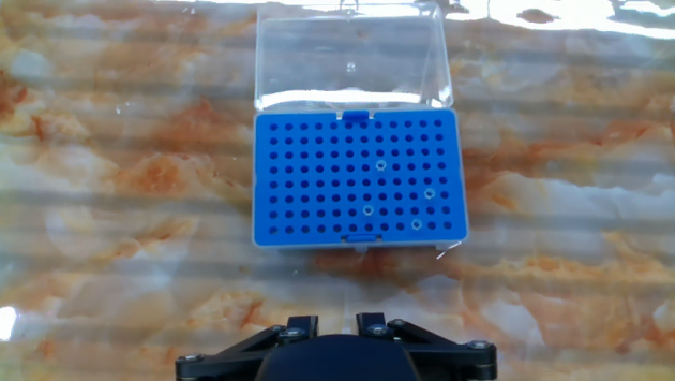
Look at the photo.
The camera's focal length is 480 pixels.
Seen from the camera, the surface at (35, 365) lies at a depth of 0.282 m.
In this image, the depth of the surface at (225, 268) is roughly 0.300 m.
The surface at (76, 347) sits 0.286 m from the camera.
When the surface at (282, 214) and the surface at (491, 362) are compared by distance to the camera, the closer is the surface at (491, 362).
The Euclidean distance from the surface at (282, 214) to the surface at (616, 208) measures 0.218 m.
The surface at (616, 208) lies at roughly 0.317 m from the camera.
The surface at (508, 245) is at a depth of 0.309 m.
